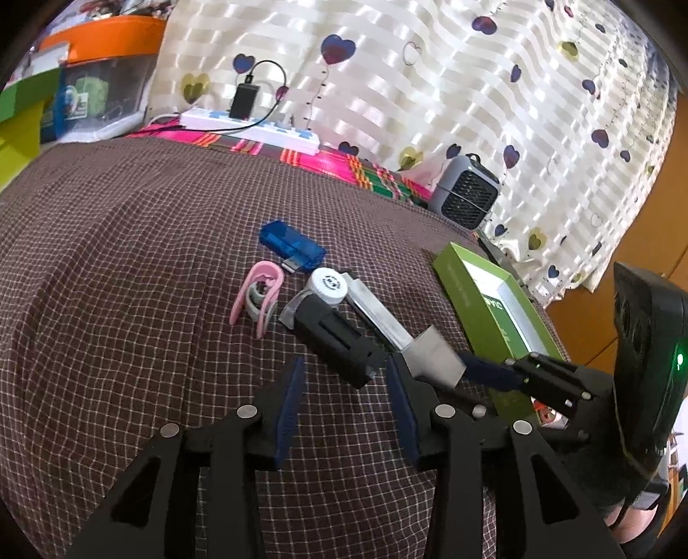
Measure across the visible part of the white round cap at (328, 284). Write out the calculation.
Real size ≈ 2.7 cm
Endpoints: (312, 273), (345, 296)
Apparent size = √((345 - 312)² + (296 - 273)²) = 40 px
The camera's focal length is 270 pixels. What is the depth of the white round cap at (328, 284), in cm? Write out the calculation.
Distance = focal length × real size / apparent size = 270 × 2.7 / 40 = 18.2 cm
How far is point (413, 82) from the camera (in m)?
0.389
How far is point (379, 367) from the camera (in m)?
0.148
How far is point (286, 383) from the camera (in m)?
0.094
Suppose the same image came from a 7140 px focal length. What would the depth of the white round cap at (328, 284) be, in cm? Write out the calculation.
Distance = focal length × real size / apparent size = 7140 × 2.7 / 40 = 481.9 cm
